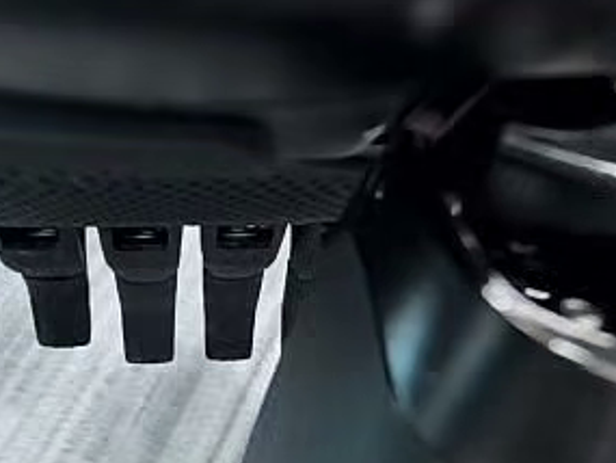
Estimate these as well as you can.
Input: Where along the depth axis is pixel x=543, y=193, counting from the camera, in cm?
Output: 7.2 centimetres.
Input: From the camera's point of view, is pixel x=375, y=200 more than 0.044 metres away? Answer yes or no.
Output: Yes.
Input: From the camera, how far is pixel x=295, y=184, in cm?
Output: 8.3 centimetres.
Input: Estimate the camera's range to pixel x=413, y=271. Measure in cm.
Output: 6.7 centimetres.
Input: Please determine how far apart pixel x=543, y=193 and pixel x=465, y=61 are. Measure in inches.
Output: 0.7 inches.
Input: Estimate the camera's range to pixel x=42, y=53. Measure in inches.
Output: 2.1 inches.
